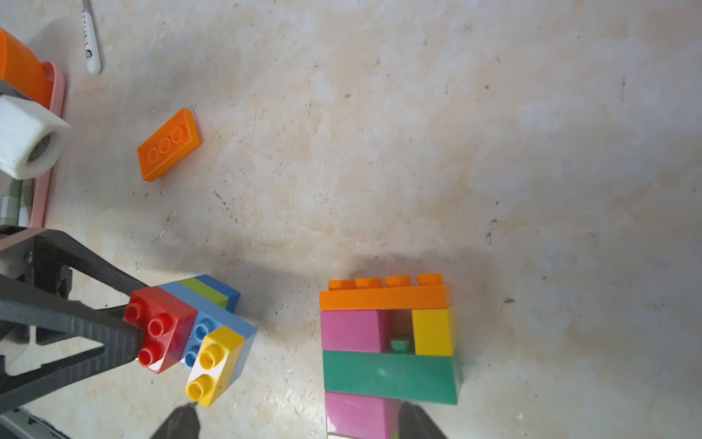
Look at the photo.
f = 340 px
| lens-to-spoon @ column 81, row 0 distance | 362mm |
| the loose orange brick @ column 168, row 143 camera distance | 263mm |
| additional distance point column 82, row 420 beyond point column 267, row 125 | 43mm |
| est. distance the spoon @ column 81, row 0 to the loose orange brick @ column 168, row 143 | 273mm |
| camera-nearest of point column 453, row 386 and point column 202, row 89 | Point column 453, row 386 |
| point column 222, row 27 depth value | 269mm |
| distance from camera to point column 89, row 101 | 334mm |
